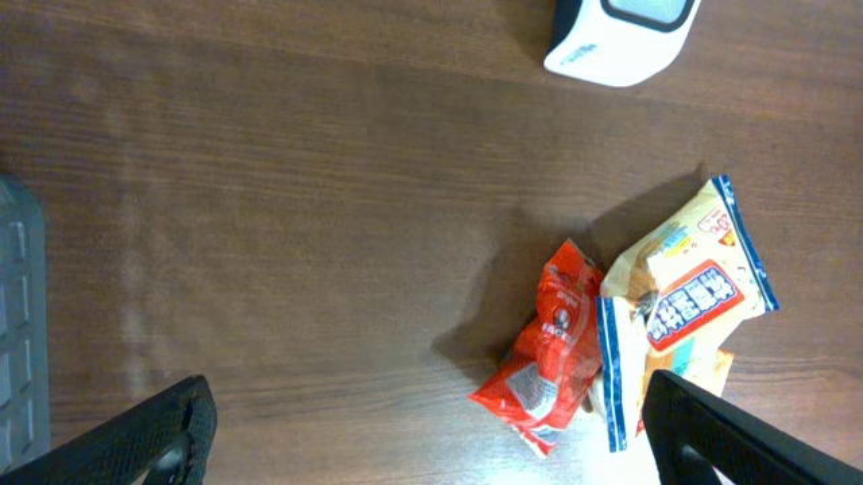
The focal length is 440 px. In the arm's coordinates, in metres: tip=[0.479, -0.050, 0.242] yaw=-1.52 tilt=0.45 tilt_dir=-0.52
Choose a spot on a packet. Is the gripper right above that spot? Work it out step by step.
Packet: at (531, 395)
Where the gripper would land: (349, 260)
Gap right in the picture ≈ 0.130 m
Gap up in the picture ≈ -0.099 m
Picture right, in the arm's axes = (cos(yaw), sin(yaw)) = (cos(-1.52), sin(-1.52)) = (0.051, -0.999)
Picture up, in the arm's axes = (-sin(yaw), cos(yaw)) = (0.999, 0.051)
Move = gap right · picture right + gap up · picture up = 0.130 · (0.051, -0.999) + (-0.099) · (0.999, 0.051) = (-0.092, -0.135) m
New position = tip + move = (0.479, -0.050) + (-0.092, -0.135) = (0.387, -0.185) m
Length of the move = √((-0.092)² + (-0.135)²) = 0.163 m
Lined up (within 0.02 m)? 0.163 ≥ 0.02, so no
